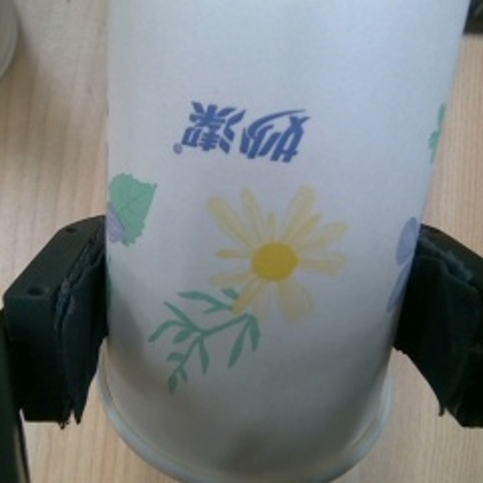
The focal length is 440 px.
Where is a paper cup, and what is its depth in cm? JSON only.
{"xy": [280, 95], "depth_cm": 4.8}
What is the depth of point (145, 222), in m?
0.058
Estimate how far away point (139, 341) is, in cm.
6.5
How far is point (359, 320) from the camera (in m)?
0.061
